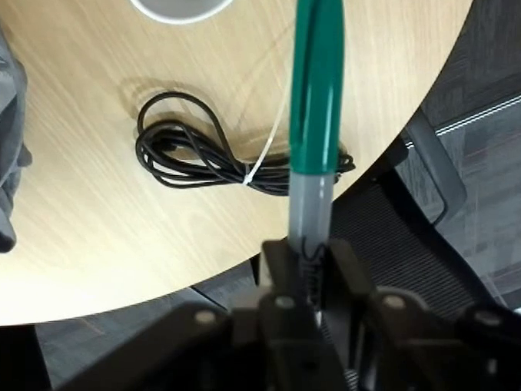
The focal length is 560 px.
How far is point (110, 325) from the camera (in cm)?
261.7
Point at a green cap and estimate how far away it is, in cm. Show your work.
Pixel: (318, 47)
Opposite edges: (293, 71), (343, 74)
Size in pixels = √((343 − 293)² + (74 − 71)²) = 50 px
True size ≈ 1.3 cm
Distance from the camera = focal length × true size ÷ size in pixels = 560 × 1.3 ÷ 50 = 14.6 cm
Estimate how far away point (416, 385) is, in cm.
9.8
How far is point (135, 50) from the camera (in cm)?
52.8
